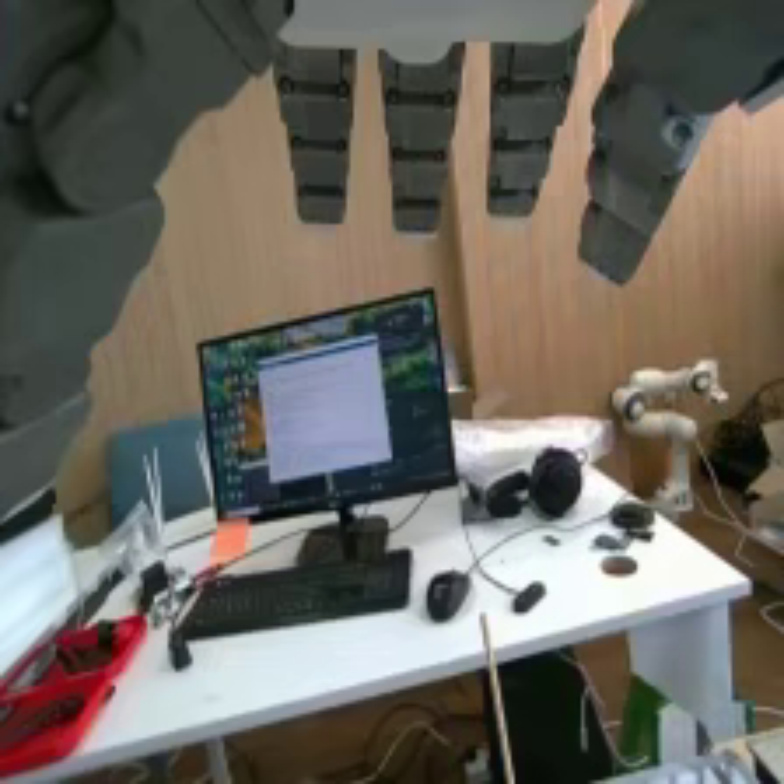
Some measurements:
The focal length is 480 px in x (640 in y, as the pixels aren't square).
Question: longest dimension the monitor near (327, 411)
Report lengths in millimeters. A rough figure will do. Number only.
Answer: 535

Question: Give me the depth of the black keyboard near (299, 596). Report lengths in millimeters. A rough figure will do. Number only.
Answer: 909

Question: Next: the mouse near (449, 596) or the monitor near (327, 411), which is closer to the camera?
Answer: mouse

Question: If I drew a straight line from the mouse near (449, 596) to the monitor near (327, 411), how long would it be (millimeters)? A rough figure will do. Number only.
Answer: 424

